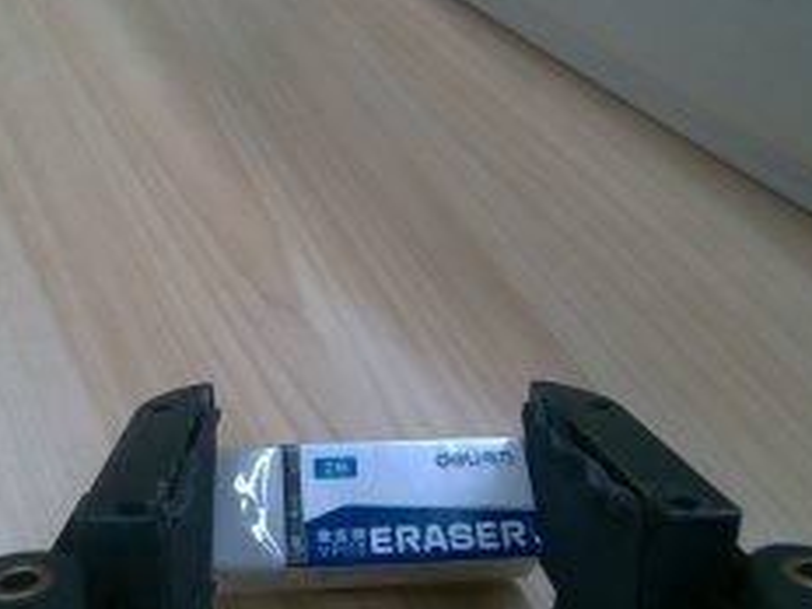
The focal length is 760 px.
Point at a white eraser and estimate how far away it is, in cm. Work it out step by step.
Position in the image: (355, 512)
Edge pixels: (374, 441), (378, 581)
Span in the image = sqrt((378 - 374)^2 + (581 - 441)^2) = 140 px
Physical span ≈ 1.6 cm
Distance from the camera = focal length * physical span / span in the image = 760 * 1.6 / 140 = 8.7 cm
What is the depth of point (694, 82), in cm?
15.2
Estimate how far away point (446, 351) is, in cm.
13.4
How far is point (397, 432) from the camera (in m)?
0.13
